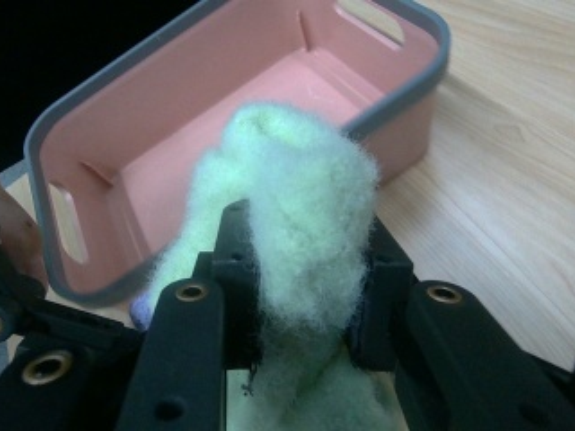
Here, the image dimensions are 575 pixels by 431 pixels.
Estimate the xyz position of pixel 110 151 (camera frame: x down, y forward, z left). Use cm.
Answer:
(-5.8, 34.5, 16.2)

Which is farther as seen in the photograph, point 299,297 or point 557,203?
point 557,203

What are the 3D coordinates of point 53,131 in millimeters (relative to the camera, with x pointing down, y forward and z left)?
(-69, 304, 192)

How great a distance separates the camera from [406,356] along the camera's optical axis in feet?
0.238

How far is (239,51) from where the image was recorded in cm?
34.6

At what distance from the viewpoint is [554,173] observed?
0.256 m

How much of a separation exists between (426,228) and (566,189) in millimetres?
83

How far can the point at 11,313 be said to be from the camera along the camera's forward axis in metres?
0.078

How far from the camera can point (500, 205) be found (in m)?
0.255

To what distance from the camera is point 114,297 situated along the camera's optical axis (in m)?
0.202

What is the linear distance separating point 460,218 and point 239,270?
8.62 inches

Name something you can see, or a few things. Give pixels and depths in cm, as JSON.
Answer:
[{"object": "bin", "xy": [254, 81], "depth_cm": 37.0}]

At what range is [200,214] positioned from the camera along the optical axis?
96 millimetres

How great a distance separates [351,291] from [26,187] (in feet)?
1.391

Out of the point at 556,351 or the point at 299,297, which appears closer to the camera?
the point at 299,297

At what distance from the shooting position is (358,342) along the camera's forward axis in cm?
8.2

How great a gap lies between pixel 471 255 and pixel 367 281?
0.623 ft
